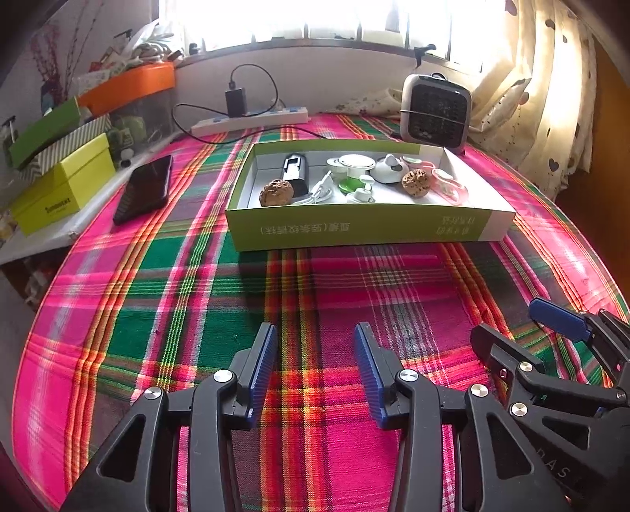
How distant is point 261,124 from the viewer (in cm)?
43.0

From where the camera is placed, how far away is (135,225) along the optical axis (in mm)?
204

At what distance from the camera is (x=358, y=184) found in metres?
0.217

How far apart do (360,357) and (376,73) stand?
2.246 feet

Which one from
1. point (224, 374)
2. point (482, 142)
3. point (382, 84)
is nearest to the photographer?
point (224, 374)

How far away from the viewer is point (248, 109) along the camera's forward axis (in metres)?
0.528

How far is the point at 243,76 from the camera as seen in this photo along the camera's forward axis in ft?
1.527

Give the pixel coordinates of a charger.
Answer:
(236, 102)

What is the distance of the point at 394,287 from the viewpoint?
0.149 metres

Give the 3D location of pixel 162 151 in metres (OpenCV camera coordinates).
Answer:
(-0.320, -0.245, 0.392)

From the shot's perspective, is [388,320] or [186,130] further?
[186,130]

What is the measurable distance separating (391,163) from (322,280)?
0.533 ft

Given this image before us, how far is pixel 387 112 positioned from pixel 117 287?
637 millimetres

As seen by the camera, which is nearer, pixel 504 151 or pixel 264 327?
pixel 264 327

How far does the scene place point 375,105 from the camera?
489mm

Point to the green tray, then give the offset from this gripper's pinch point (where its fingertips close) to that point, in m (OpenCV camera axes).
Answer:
[366,230], offset (0.035, -0.061, 0.032)

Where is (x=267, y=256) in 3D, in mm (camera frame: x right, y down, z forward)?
(-33, -8, 169)

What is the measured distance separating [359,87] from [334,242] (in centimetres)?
57.7

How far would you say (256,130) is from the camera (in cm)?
41.3
